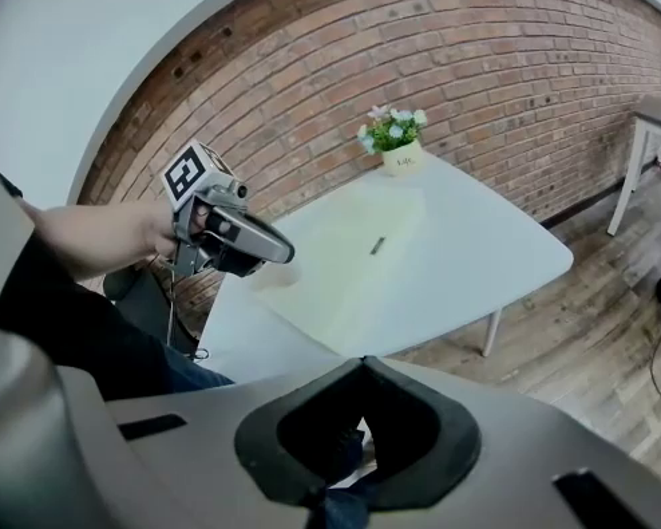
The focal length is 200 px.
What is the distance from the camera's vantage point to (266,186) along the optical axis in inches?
27.87

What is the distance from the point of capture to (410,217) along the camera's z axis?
39.3 centimetres

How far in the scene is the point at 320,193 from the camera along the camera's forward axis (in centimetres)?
72.9

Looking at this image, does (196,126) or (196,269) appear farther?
(196,126)

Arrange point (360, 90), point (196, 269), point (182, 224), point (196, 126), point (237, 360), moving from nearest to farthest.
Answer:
point (182, 224) → point (196, 269) → point (237, 360) → point (360, 90) → point (196, 126)

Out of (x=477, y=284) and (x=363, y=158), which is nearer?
(x=477, y=284)

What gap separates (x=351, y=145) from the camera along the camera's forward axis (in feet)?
2.021

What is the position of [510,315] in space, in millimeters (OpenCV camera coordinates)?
(840, 252, 721)

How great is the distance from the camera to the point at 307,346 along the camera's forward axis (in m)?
0.320

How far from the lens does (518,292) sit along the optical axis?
191 mm

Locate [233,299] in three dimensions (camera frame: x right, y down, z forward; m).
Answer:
(-0.272, 0.097, 0.552)

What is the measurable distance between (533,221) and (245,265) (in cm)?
45.0

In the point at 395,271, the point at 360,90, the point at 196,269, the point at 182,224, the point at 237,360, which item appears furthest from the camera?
the point at 360,90

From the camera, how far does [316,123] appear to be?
57.2 cm

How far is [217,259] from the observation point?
26.5 centimetres

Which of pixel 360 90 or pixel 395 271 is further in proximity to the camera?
pixel 360 90

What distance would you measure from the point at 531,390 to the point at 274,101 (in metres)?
1.417

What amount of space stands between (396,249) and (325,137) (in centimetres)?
47.9

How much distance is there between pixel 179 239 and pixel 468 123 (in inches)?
34.63

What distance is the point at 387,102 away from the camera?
0.519m

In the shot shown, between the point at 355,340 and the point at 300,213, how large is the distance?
55.2 centimetres

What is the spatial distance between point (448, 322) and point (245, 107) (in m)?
0.769

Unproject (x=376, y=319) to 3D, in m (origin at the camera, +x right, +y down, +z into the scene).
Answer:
(0.067, 0.082, 0.288)
